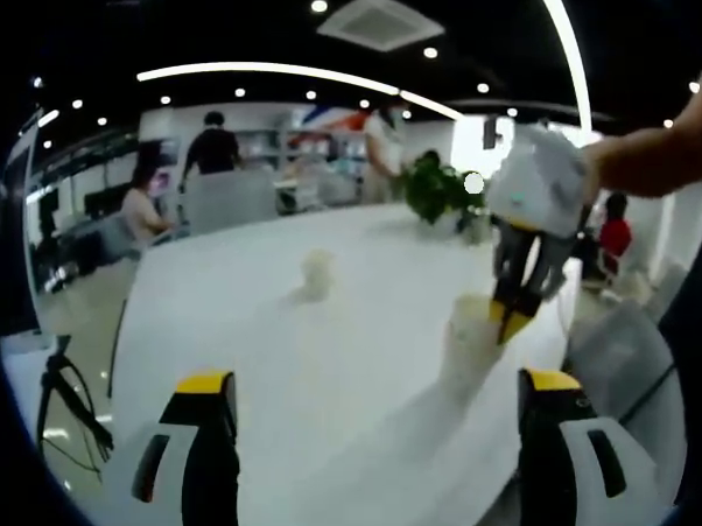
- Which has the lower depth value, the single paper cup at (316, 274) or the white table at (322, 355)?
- the white table
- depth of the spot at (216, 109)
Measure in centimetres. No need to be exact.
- 370cm
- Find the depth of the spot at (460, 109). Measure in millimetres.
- 4891mm
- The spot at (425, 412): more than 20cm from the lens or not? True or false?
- true
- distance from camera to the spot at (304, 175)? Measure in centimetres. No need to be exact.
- 276cm
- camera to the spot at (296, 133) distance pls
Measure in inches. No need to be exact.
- 192in
